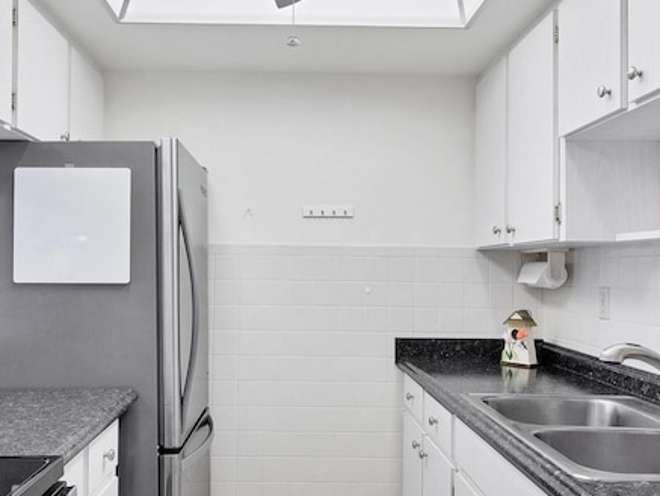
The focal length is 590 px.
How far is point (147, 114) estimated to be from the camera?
2.88 metres

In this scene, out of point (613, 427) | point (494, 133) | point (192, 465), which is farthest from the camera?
point (494, 133)

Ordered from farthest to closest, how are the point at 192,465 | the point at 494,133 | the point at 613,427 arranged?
the point at 494,133, the point at 192,465, the point at 613,427

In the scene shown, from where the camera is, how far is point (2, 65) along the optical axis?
170 cm

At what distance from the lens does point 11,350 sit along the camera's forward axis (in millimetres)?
1978

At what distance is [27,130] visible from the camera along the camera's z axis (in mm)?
1895

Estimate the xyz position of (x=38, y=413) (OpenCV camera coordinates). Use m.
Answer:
(-0.84, 0.48, 1.65)

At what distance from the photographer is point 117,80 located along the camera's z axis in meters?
2.87

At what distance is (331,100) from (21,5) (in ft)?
4.81

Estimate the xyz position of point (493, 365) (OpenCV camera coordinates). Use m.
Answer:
(0.74, 0.53, 2.70)

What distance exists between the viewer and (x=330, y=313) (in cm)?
288

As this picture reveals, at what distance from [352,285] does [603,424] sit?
1.29m

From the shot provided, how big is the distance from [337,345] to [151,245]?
1161 mm

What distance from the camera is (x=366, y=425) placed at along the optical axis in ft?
9.41

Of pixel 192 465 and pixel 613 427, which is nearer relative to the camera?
pixel 613 427

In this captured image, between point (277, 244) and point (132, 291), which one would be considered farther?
point (277, 244)

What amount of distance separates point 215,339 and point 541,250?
156 centimetres

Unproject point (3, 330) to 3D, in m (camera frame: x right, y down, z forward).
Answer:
(-1.12, 0.28, 1.98)

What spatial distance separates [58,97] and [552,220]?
6.04 feet

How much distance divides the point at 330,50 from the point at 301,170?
59 cm

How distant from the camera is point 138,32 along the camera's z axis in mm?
2386

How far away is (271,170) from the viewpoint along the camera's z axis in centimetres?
291

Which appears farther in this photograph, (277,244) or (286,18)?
(277,244)
